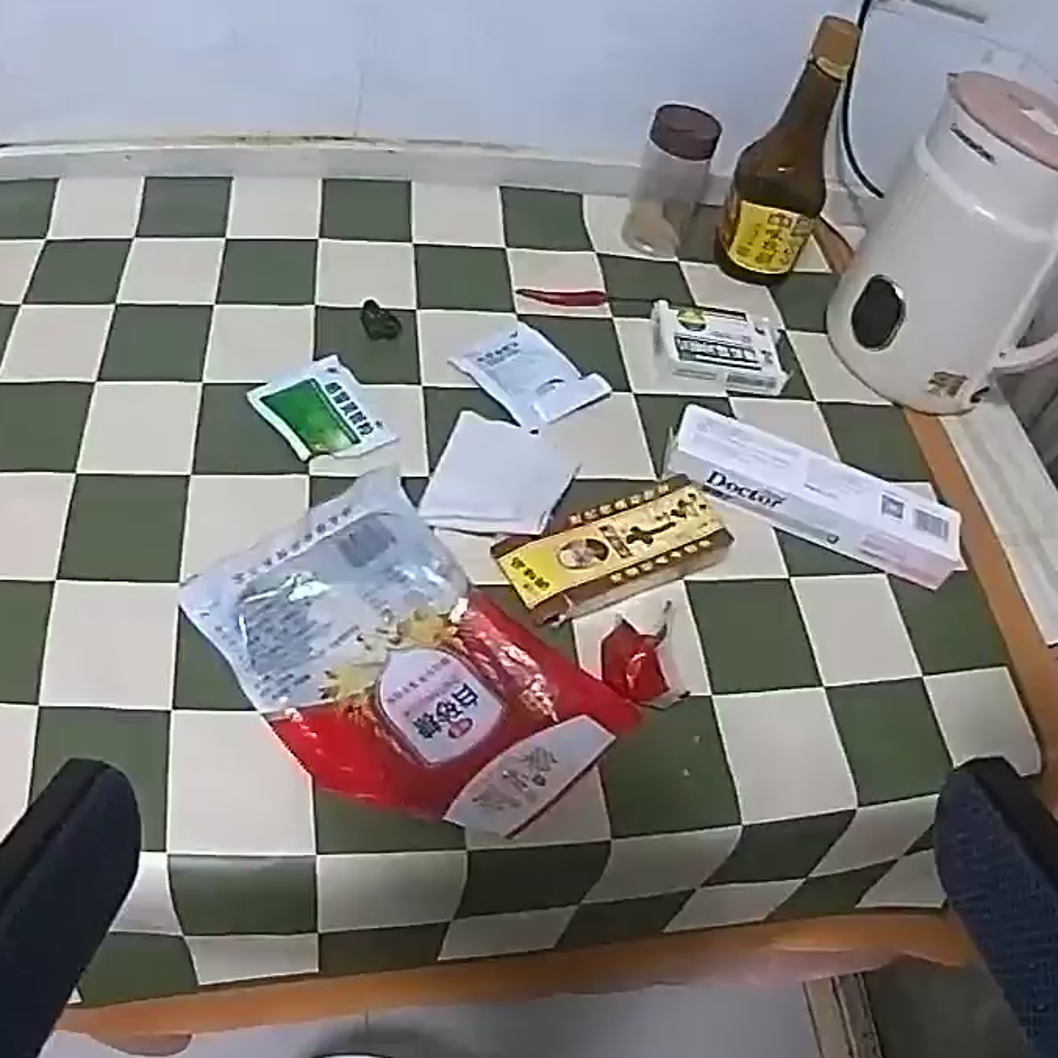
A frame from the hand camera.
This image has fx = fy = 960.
Find a white toothpaste box and give the pixel. (Use missing if it's out of view.) Answer: (816, 502)
What's the distance from my viewpoint to the small red wrapper? (Use missing if it's out of view.) Answer: 0.511m.
Give a pixel on the green sachet, and its distance along the optical axis in m. (Use missing if it's out of view.) Answer: (321, 408), 0.606m
